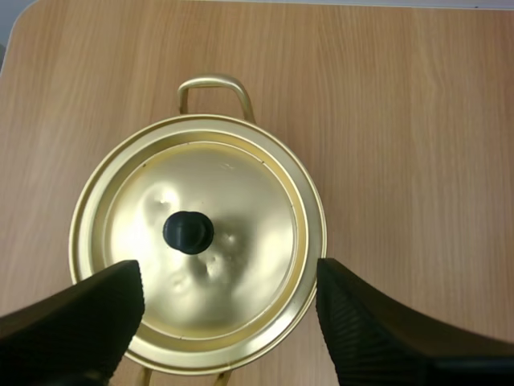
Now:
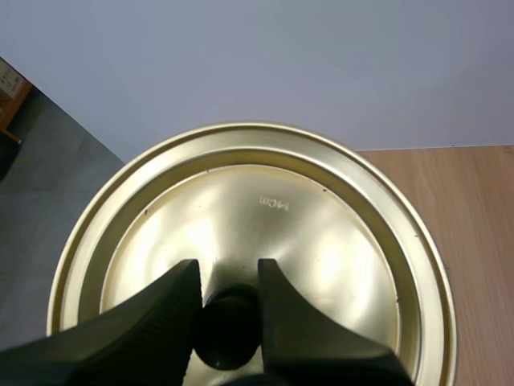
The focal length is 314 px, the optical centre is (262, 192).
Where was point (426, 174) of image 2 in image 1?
[430, 49]
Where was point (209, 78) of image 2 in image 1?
out of view
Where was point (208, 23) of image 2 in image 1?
out of view
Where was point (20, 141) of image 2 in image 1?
out of view
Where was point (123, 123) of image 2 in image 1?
out of view
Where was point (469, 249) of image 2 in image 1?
[474, 168]
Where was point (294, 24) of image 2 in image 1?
out of view
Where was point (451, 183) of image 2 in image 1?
[464, 66]
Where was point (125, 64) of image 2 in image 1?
out of view
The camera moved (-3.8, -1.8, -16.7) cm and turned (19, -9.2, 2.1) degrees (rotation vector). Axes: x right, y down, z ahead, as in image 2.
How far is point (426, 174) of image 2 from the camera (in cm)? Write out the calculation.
Same point in image 1: (430, 49)
Lens distortion: small
With the camera's turn undone = (430, 49) rotated by (-19, 9.2, -2.1) degrees = (477, 147)
Parallax in x = 477 - 426 = 51 px
Pixels from centre = 477 - 262 = 215 px
Depth = (focal length · move right - pixels from centre · move ahead) / parallax = (314 · (-3.8) - 215 · (-16.7)) / 51 = (-1193.2 - (-3590.5)) / 51 = 2397.3 / 51 = 47.0 cm
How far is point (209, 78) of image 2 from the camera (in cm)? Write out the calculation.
Same point in image 1: out of view, so can't triangulate
Depth by eye ≈ 39.8 cm
